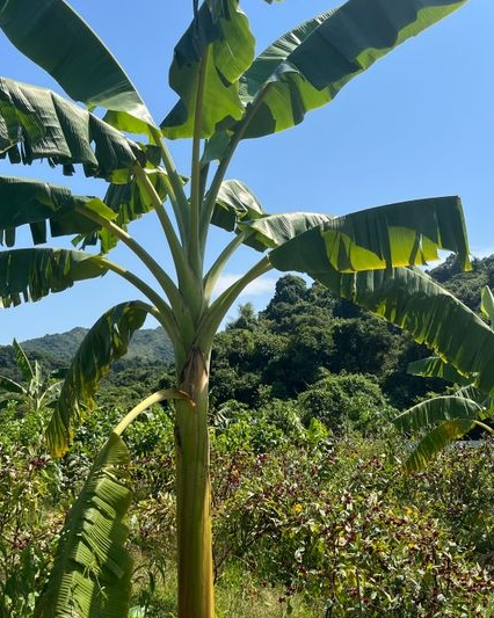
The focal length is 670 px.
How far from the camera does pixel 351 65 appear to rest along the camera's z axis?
12.4ft

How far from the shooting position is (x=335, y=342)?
30849 millimetres

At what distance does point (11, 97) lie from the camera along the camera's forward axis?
3.25 meters

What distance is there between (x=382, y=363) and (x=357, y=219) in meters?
27.0

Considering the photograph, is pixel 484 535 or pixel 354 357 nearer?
pixel 484 535

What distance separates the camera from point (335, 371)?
30.1 m

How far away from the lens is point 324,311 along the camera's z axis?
38.8m

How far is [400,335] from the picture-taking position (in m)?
30.7

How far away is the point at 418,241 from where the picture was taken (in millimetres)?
3552

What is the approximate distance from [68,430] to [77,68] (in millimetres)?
2492

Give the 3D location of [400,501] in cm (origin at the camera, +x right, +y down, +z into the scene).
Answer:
(214, 269, 914)

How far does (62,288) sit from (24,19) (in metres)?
1.50

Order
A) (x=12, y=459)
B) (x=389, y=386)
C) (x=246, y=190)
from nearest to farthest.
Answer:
(x=246, y=190) < (x=12, y=459) < (x=389, y=386)

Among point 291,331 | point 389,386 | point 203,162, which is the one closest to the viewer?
point 203,162

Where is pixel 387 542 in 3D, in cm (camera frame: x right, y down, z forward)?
(132, 218, 613)

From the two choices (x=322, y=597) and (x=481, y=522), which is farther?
(x=481, y=522)

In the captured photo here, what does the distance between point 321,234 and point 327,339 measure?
2719 centimetres

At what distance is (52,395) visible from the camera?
18.5 m

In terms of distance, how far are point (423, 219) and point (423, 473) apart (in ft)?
23.5

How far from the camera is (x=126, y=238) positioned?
148 inches

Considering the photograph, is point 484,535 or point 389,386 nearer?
point 484,535

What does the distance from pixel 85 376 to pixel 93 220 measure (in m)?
1.25

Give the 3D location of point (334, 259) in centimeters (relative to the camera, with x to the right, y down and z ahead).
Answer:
(47, -27, 354)
